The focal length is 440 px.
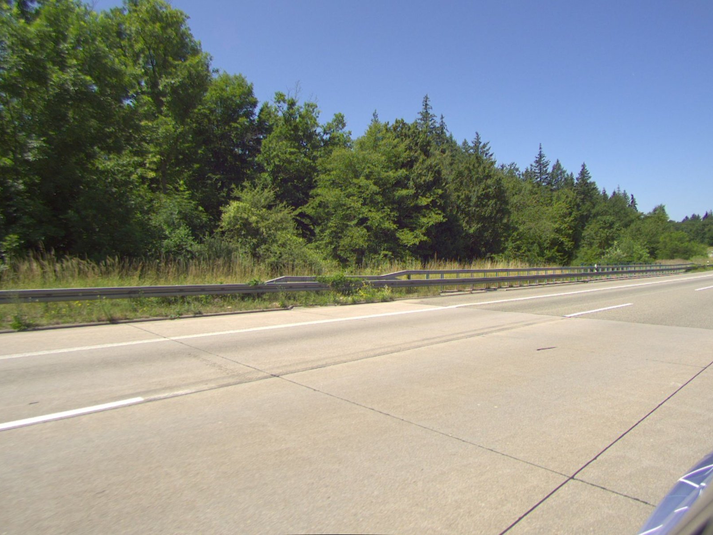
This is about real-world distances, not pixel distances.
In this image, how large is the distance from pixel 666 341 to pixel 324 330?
268 inches

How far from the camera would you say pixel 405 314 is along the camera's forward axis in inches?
535

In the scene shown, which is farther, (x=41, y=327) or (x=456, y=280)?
(x=456, y=280)

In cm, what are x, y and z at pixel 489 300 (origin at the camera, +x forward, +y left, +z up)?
(1878, -557, -131)

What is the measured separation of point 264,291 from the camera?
48.9 feet

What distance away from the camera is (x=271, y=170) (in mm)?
35410

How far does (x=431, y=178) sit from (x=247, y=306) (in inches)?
715

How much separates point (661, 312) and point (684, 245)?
80.4m

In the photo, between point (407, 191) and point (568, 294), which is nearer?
point (568, 294)

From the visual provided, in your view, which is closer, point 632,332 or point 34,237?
point 632,332

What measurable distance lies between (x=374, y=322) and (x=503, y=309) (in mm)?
5460

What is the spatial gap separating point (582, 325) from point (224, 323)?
28.9ft

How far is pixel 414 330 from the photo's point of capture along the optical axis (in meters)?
10.1

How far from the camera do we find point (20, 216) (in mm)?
14378

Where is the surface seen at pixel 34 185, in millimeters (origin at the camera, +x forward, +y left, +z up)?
(16156, 12130, 2970)

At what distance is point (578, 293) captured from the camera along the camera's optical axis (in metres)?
22.5

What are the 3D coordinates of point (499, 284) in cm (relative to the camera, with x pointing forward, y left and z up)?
(2594, -824, -91)

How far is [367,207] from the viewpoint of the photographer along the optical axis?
95.8 ft

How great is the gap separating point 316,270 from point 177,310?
896 cm

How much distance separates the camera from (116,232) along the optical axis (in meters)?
15.7

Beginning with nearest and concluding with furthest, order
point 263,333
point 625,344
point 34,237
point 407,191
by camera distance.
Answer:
point 625,344 < point 263,333 < point 34,237 < point 407,191

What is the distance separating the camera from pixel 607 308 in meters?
15.0

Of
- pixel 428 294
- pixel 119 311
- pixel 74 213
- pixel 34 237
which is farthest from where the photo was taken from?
pixel 428 294
